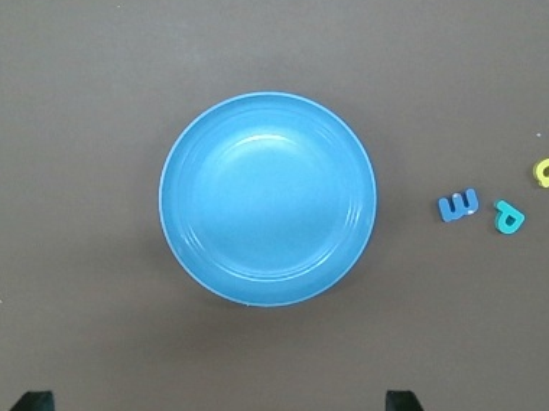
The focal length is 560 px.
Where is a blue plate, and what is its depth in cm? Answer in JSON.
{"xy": [267, 185], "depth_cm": 52.5}
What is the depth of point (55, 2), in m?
0.506
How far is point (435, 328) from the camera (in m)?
0.555
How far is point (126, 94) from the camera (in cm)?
51.9
